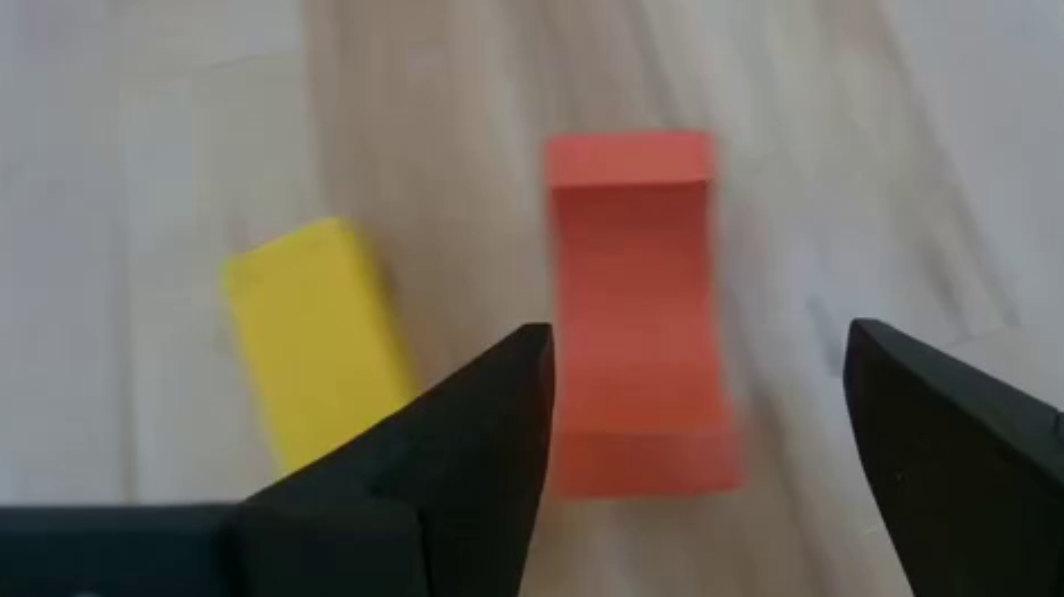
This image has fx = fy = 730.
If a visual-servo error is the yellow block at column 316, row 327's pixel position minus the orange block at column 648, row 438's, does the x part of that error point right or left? Left.
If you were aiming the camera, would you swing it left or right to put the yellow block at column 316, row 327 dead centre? Left.
